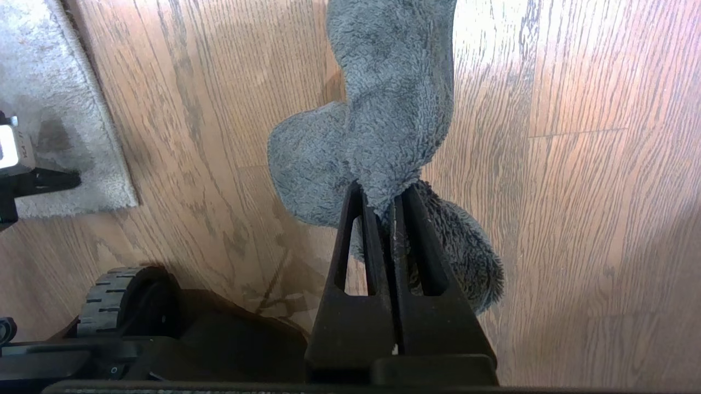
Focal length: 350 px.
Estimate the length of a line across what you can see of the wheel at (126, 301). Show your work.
True size ≈ 13.2 cm
Edge pixels: (85, 302), (178, 300)
Size in pixels = √((178 − 85)² + (302 − 300)²) = 93 px
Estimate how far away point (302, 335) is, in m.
0.57
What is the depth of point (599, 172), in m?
0.47
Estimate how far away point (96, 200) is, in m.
0.47
